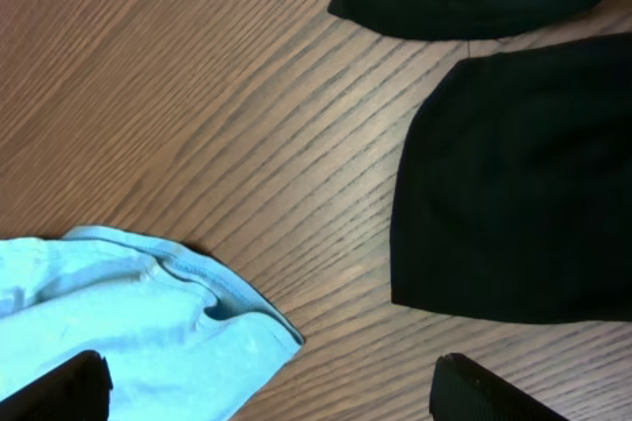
> At which pixel can you see any black clothes, and how far away, in cm?
546,188, 17.7 cm
